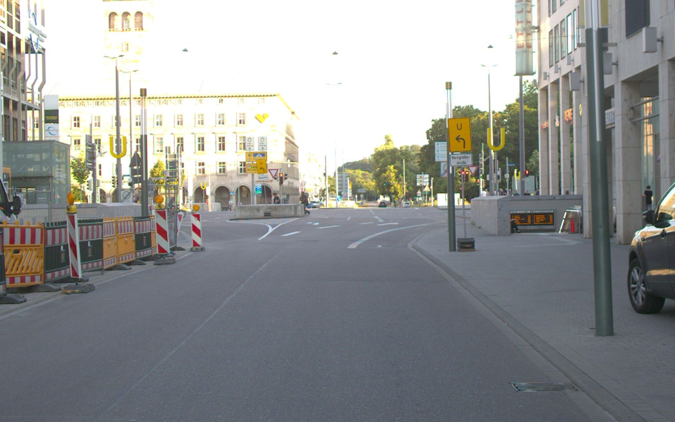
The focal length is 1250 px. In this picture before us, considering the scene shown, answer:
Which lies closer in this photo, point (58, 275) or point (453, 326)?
point (453, 326)

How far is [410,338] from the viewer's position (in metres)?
13.9

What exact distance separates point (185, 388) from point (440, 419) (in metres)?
2.32

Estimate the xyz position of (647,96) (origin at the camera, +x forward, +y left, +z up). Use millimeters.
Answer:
(32347, -8053, 2938)

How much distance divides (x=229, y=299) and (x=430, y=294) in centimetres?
344

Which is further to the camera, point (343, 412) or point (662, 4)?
point (662, 4)

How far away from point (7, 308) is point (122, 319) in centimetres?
278

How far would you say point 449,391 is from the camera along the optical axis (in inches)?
396

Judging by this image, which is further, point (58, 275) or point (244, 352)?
point (58, 275)

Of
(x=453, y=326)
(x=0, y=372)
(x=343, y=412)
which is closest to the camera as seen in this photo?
(x=343, y=412)

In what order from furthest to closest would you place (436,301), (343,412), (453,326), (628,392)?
(436,301) → (453,326) → (628,392) → (343,412)

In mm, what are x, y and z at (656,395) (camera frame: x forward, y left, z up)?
(9614, -2466, -1412)

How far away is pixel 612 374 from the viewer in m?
10.8

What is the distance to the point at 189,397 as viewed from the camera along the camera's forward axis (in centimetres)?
972

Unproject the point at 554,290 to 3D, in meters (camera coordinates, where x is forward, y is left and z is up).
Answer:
(19.81, -3.45, -1.25)

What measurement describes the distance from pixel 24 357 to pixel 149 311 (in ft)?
15.2

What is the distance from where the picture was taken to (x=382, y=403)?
31.0ft

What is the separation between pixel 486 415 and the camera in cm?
903

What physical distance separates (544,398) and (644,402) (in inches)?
31.7

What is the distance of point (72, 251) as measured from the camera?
2145cm

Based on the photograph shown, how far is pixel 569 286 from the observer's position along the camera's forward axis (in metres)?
20.4

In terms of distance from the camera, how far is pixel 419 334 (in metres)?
14.3

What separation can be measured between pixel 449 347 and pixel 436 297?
21.4ft
